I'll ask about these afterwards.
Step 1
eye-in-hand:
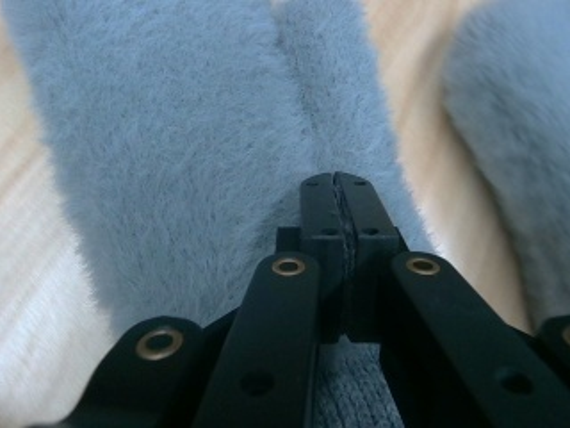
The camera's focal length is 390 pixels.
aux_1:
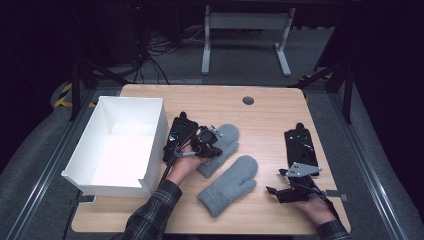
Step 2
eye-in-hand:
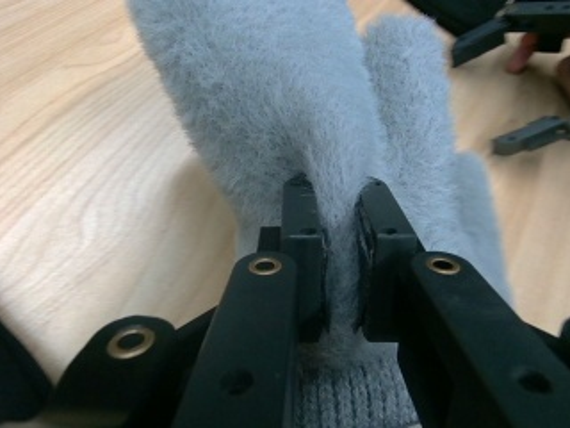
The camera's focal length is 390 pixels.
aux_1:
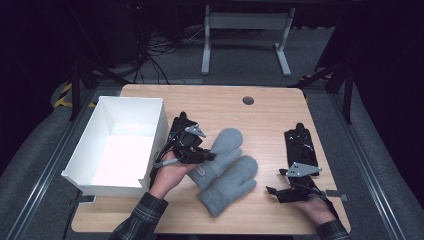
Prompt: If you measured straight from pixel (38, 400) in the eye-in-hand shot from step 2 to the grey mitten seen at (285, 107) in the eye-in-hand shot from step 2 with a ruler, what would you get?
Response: approx. 14.2 cm

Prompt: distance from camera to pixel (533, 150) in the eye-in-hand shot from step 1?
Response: approx. 11.0 cm

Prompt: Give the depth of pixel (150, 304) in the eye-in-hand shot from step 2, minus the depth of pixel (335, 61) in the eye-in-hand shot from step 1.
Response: 4.9 cm

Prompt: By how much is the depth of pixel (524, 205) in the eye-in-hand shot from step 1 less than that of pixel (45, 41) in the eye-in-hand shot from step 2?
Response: 10.7 cm

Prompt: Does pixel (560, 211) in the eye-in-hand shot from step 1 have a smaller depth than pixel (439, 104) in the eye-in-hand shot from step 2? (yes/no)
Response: yes

